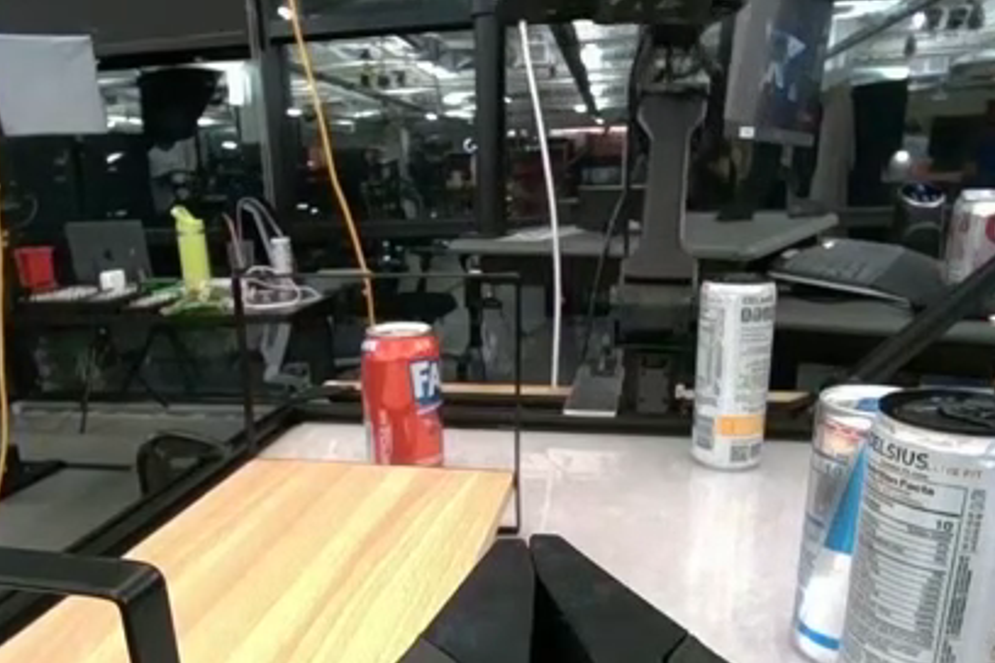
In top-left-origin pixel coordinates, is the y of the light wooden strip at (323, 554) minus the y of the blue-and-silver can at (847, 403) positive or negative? positive
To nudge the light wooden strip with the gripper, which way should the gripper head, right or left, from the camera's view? left
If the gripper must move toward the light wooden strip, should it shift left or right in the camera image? left
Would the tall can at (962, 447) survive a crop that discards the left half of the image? yes
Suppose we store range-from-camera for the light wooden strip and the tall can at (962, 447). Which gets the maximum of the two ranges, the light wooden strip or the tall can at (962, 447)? the light wooden strip
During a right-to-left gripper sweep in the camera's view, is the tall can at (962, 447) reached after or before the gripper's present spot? before
